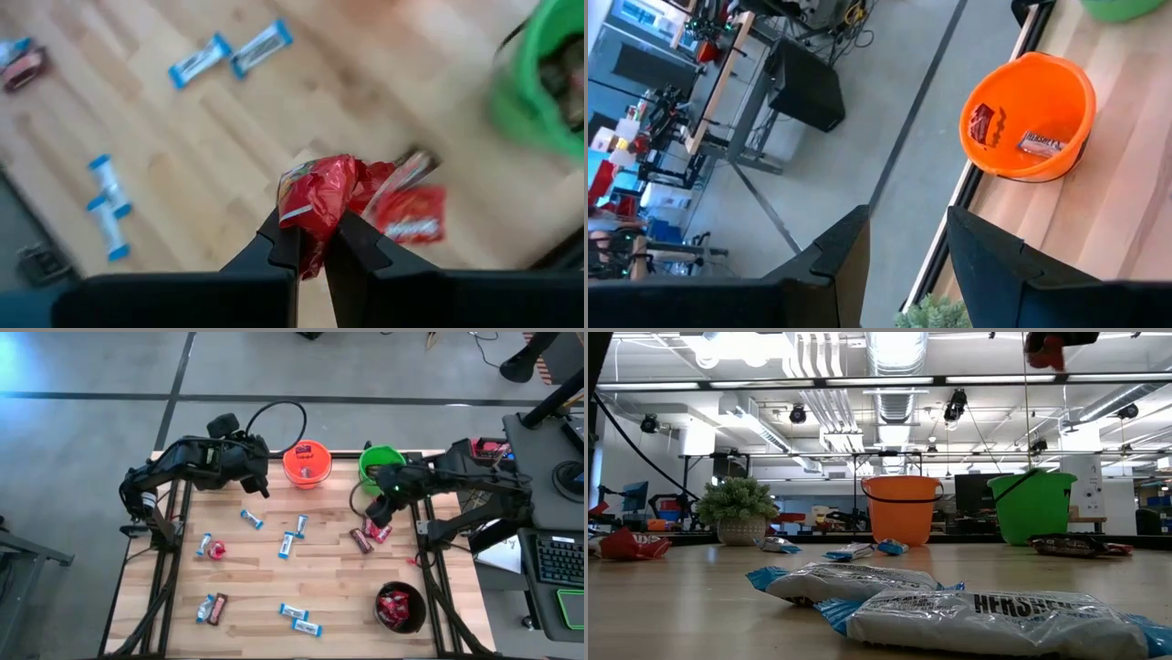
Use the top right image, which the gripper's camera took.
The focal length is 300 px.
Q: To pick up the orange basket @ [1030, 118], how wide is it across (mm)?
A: 168 mm
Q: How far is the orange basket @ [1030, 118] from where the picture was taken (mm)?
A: 480 mm
